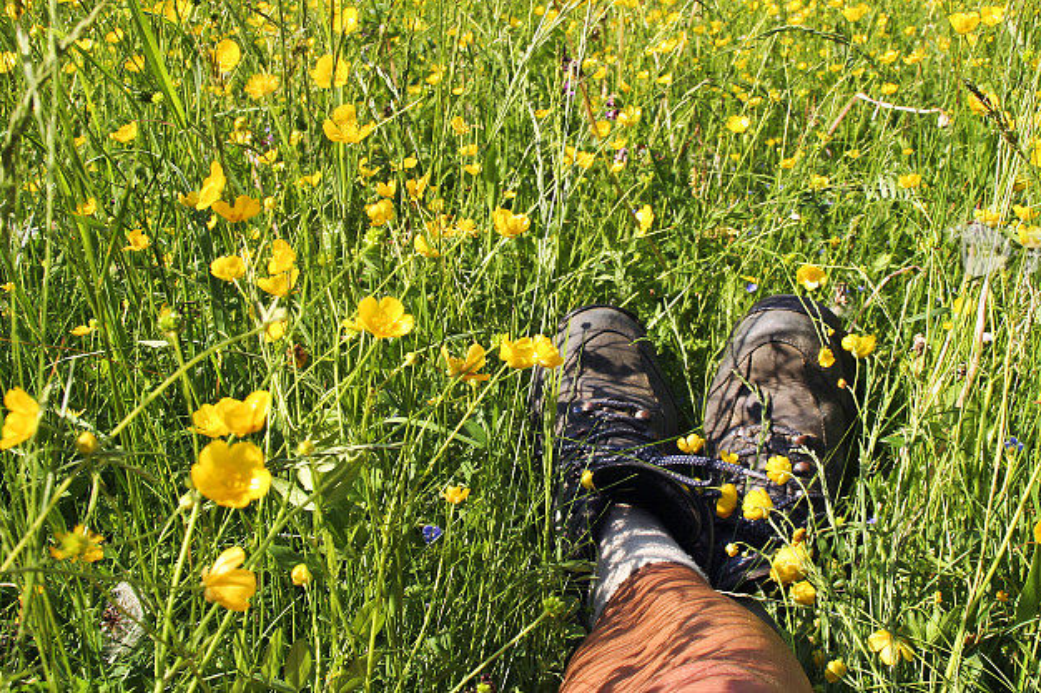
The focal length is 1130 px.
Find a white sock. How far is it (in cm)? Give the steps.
Location: (631, 550)
Edges: (592, 587), (659, 524)
Span in pixels = sqrt((659 - 592)^2 + (587 - 524)^2) = 92 px
Actual span: about 5.9 cm
Distance = focal length * actual span / span in pixels = 1130 * 5.9 / 92 = 72.5 cm
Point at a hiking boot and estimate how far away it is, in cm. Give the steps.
Location: (780, 429)
Edges: (750, 589), (804, 299)
Span in pixels = sqrt((804 - 750)^2 + (589 - 299)^2) = 295 px
Actual span: about 22.1 cm
Distance = focal length * actual span / span in pixels = 1130 * 22.1 / 295 = 84.7 cm
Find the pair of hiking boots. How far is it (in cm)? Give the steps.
Location: (742, 432)
Edges: (536, 429), (852, 429)
Span in pixels = 852 - 536 = 316 px
Actual span: about 22.9 cm
Distance = focal length * actual span / span in pixels = 1130 * 22.9 / 316 = 81.9 cm
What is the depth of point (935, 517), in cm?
63.3
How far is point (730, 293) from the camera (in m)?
0.903
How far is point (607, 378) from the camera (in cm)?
84.6
